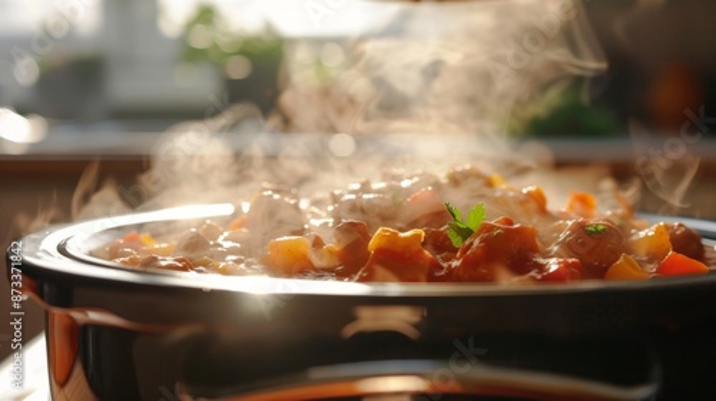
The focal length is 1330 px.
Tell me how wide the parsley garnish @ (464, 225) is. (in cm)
About 2.1 centimetres.
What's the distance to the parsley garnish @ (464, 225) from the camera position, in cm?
About 58.2 centimetres.
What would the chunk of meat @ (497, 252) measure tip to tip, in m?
About 0.036 metres.
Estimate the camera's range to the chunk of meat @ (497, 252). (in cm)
About 53.8 centimetres.
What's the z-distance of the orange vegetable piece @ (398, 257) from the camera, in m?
About 0.539 metres.
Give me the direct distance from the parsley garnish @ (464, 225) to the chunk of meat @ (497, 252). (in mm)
About 46 millimetres.
